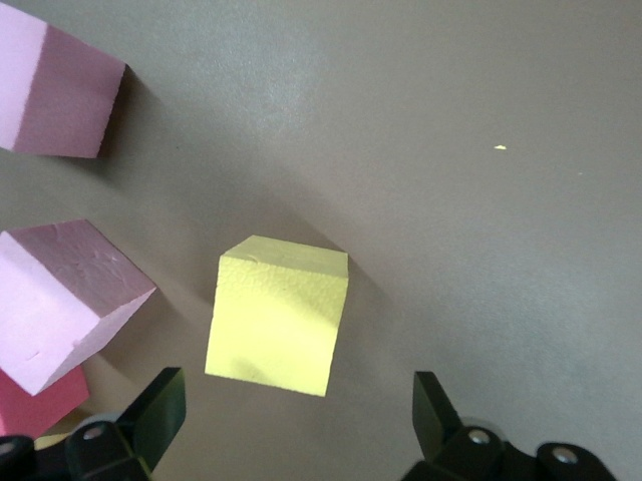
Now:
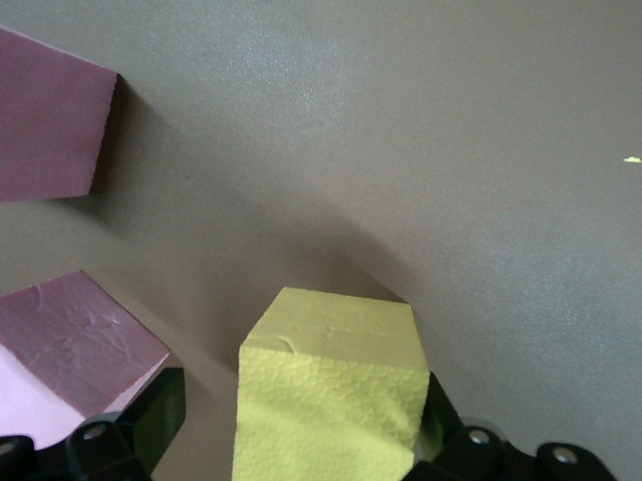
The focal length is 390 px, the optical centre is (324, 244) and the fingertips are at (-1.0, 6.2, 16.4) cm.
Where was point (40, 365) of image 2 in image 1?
[63, 276]
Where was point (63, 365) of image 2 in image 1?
[79, 280]
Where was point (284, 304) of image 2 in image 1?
[252, 242]
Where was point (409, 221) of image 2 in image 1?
[346, 187]
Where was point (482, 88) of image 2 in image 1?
[398, 90]
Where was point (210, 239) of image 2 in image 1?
[193, 197]
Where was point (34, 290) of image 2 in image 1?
[53, 227]
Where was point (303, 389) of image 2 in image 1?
[262, 289]
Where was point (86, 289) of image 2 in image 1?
[91, 232]
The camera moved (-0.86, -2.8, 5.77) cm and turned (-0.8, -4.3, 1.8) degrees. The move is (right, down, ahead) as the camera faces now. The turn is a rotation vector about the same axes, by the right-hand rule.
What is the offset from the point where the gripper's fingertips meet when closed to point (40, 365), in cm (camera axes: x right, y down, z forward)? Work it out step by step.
Same point in image 1: (63, 276)
Lens distortion: small
Corrected for the turn = (63, 276) rotated by (0.8, 4.3, -1.8) degrees = (105, 277)
Parallax in y = 277 - 365 = -88 px
Pixels from centre = 277 - 244 = 33 px
Depth = (focal length * move down - pixels from centre * move ahead) / parallax = (390 * (-2.8) - 33 * 5.77) / (-88) = (-1092 - 190.41) / (-88) = -1282.41 / (-88) = 14.6 cm
Right of the camera = (x - centre x) * depth / focal length = (40 - 324) * 14.6 / 390 = -10.6 cm
Down from the camera = (y - centre y) * depth / focal length = (365 - 244) * 14.6 / 390 = 4.5 cm
From the fingertips = (right, down, depth) - fingertips = (-10.6, 4.5, 14.6) - (-1.0, 6.2, 16.4) = (-9.6, -1.7, -1.8) cm
If I closed now, would that point be between the fingertips? no
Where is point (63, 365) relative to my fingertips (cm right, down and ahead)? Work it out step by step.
Same point in image 1: (79, 280)
Lens distortion: small
Corrected for the turn = (79, 280) rotated by (0.8, 4.3, -1.8) degrees = (119, 280)
Parallax in y = 280 - 365 = -85 px
Pixels from centre = 280 - 244 = 36 px
Depth = (focal length * move down - pixels from centre * move ahead) / parallax = (390 * (-2.8) - 36 * 5.77) / (-85) = (-1092 - 207.72) / (-85) = -1299.72 / (-85) = 15.3 cm
Right of the camera = (x - centre x) * depth / focal length = (63 - 324) * 15.3 / 390 = -10.2 cm
Down from the camera = (y - centre y) * depth / focal length = (365 - 244) * 15.3 / 390 = 4.7 cm
From the fingertips = (right, down, depth) - fingertips = (-10.2, 4.7, 15.3) - (-1.0, 6.2, 16.4) = (-9.2, -1.5, -1.1) cm
If I closed now, would that point be between the fingertips? no
